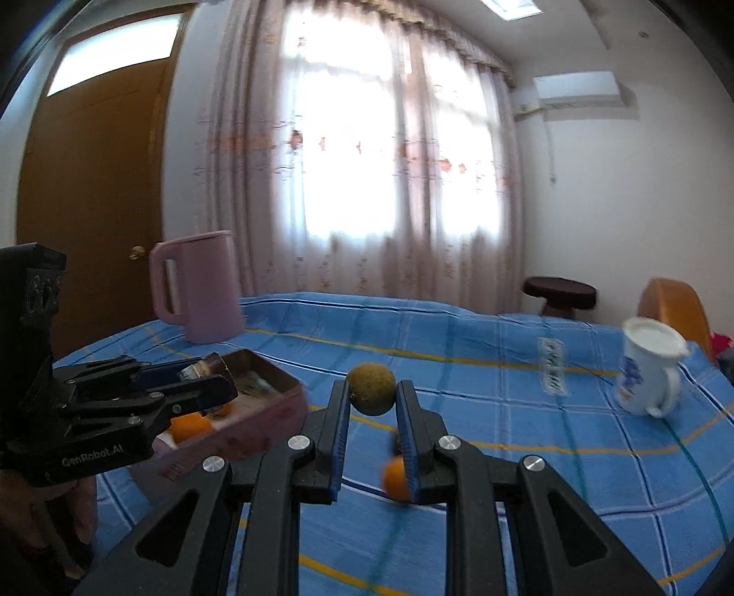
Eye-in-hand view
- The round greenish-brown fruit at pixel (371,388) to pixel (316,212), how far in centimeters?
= 121
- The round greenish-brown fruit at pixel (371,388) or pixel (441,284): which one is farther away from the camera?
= pixel (441,284)
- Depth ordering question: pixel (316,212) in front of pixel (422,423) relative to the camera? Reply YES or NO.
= NO
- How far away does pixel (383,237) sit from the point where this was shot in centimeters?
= 147
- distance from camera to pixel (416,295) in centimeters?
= 157
